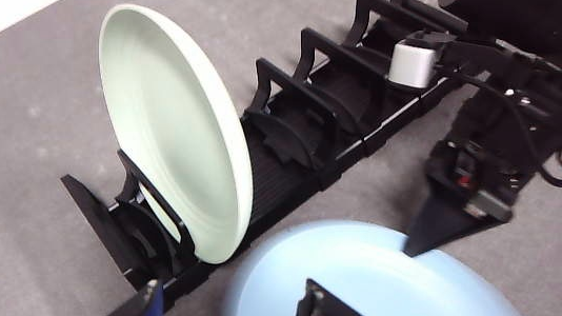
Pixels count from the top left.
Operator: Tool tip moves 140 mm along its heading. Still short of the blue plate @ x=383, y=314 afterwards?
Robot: Yes
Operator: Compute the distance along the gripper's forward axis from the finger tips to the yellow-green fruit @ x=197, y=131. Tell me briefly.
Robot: I don't see the yellow-green fruit anywhere in the frame.
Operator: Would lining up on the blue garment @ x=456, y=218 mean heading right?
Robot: I don't see a blue garment.
